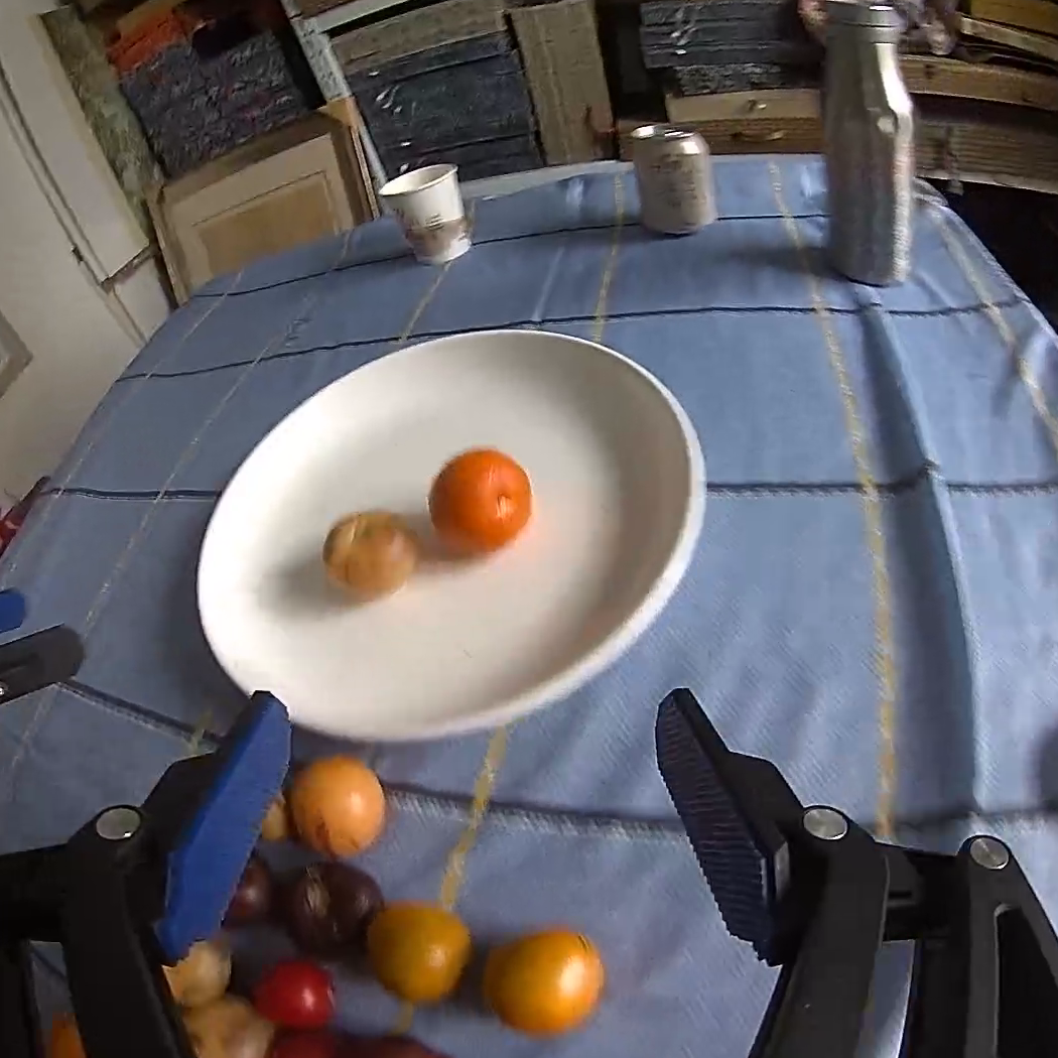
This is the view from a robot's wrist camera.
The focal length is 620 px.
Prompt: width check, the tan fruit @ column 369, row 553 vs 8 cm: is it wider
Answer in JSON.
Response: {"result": false}

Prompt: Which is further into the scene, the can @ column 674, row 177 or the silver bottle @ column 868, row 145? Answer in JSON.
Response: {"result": "can"}

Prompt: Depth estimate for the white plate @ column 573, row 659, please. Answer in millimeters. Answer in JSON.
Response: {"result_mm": 231}

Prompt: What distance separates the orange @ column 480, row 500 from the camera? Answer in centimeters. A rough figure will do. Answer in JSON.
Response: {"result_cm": 28}

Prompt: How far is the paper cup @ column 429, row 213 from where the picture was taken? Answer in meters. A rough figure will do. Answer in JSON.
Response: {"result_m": 0.51}

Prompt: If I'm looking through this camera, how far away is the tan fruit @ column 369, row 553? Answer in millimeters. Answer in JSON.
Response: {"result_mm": 276}

